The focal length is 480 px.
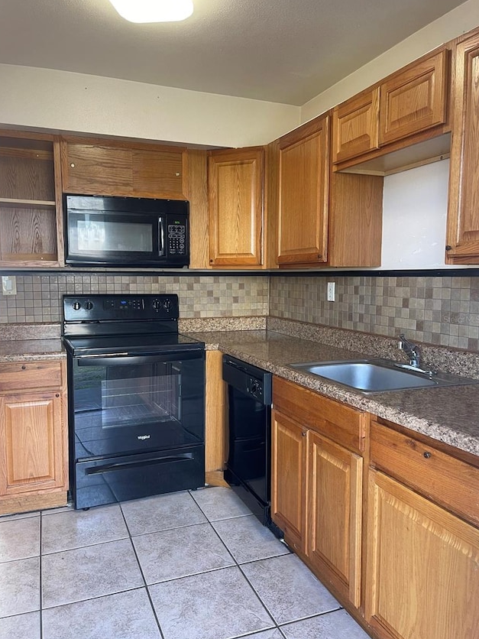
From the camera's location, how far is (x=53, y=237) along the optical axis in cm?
302

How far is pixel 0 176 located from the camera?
2.86m

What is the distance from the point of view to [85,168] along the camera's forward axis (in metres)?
2.73

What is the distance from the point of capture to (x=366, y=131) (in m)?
2.03

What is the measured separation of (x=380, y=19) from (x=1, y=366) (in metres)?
2.38

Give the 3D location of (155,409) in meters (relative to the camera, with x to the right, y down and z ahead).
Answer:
(-0.47, 0.51, 2.69)

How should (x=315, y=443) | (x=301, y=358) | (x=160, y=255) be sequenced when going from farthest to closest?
(x=160, y=255) > (x=301, y=358) > (x=315, y=443)

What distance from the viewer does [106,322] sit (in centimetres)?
306

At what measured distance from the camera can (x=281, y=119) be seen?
3137mm

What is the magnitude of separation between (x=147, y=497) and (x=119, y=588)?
0.78 meters

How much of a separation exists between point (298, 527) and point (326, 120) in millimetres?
1868

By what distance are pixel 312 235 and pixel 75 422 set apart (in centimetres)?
159

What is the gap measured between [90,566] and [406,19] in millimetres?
2714

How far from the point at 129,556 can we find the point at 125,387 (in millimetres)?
843

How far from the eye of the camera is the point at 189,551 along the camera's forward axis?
7.15 feet

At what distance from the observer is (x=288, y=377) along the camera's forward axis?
6.72ft

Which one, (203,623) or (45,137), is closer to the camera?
(203,623)

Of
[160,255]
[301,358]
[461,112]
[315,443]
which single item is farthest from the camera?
[160,255]

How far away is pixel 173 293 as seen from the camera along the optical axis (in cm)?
325

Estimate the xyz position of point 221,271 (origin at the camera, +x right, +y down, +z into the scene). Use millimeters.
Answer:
(-130, -338, 3372)

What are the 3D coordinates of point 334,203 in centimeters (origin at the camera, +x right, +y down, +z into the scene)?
(46, -56, 231)

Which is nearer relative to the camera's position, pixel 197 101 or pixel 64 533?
pixel 64 533

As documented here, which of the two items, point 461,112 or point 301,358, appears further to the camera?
point 301,358
